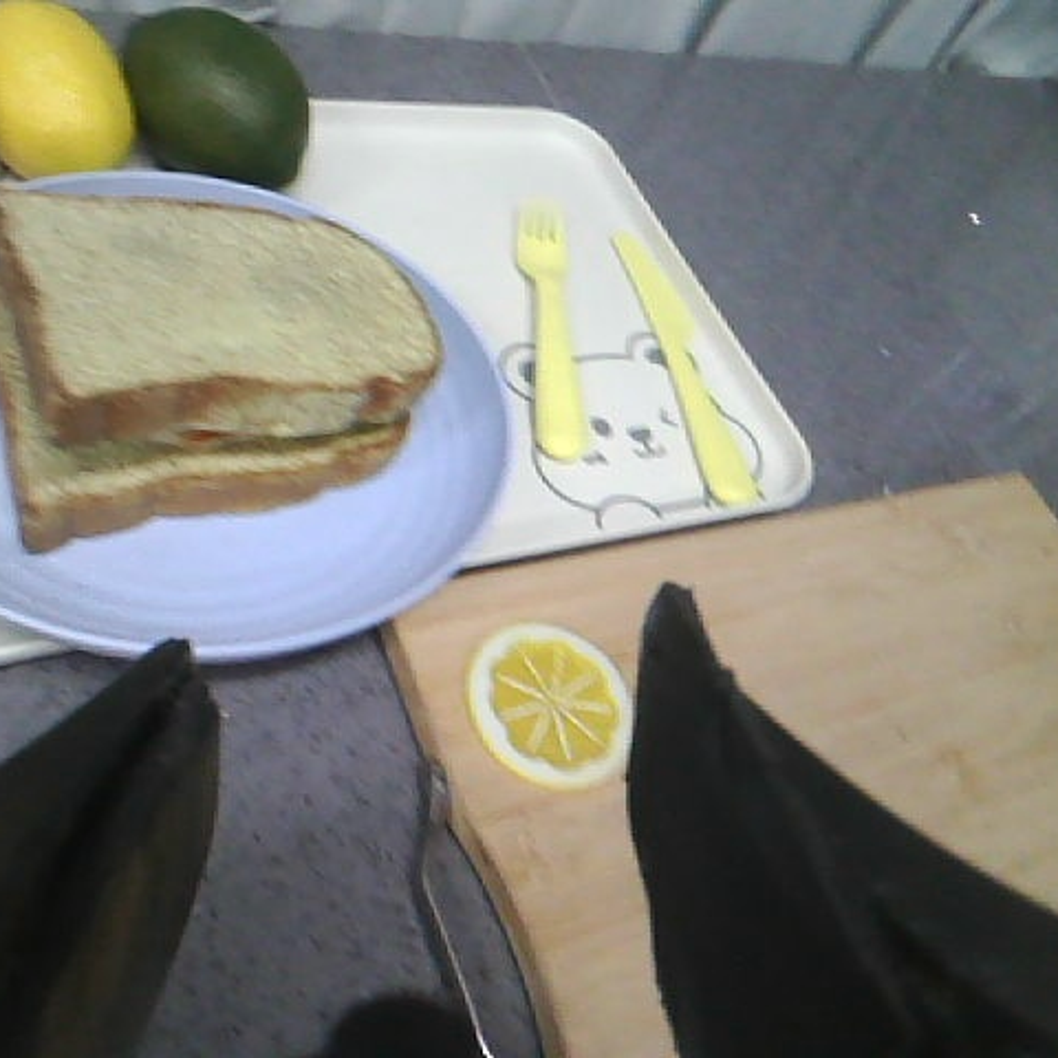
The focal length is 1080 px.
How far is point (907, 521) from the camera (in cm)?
46.3
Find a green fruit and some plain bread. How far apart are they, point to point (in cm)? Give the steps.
Green fruit: at (219, 89), depth ≈ 43.4 cm
Plain bread: at (197, 307), depth ≈ 34.0 cm
Offset across the image ≈ 10.3 cm
Depth offset = 43.4 - 34.0 = 9.4 cm
Total distance = sqrt(offset across the image^2 + depth offset^2) = sqrt(10.3^2 + 9.4^2) = 13.9 cm
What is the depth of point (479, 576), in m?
0.379
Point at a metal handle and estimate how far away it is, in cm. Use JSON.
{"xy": [455, 962], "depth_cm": 30.9}
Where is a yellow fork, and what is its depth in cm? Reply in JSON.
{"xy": [547, 331], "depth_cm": 47.6}
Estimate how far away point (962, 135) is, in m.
0.758
